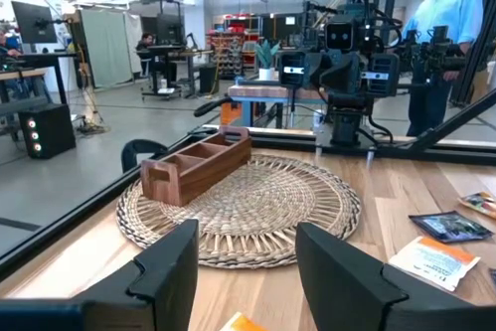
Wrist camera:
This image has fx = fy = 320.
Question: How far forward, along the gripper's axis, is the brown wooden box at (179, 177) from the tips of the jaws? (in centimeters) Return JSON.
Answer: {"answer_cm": 34.7}

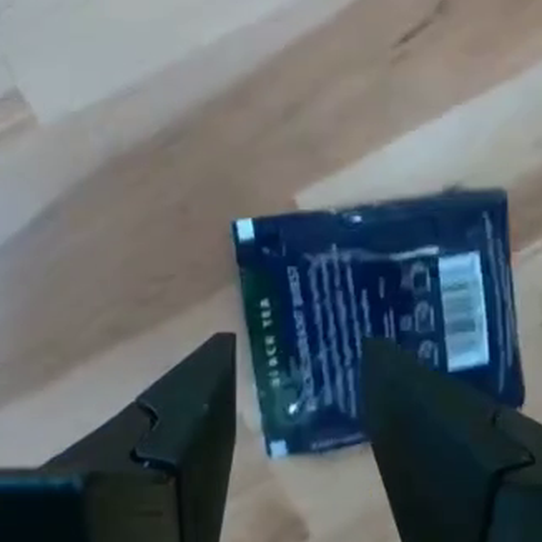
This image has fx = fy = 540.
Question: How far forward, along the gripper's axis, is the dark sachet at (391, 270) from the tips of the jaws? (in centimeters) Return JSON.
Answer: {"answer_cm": 3.3}

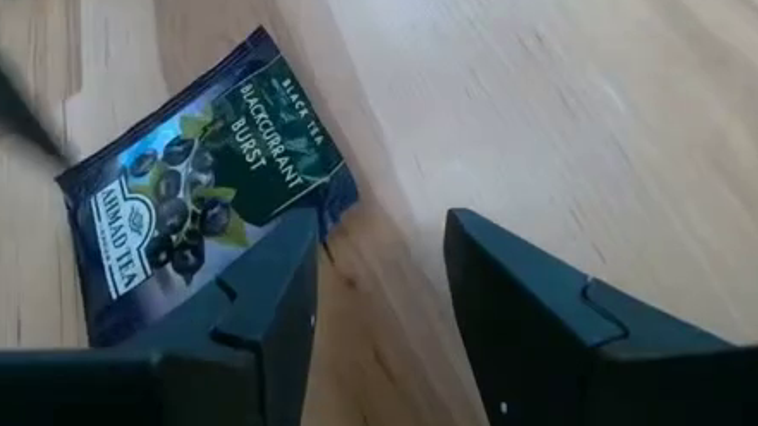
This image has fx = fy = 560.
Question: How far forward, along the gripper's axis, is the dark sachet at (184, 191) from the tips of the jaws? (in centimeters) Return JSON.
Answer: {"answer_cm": 3.1}

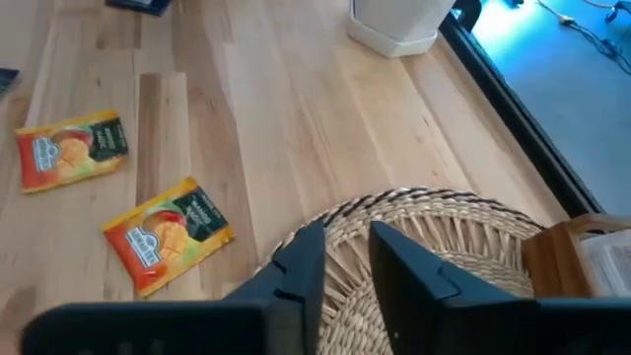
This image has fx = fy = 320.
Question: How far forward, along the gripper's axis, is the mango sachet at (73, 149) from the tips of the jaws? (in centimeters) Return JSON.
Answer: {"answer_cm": 16.3}

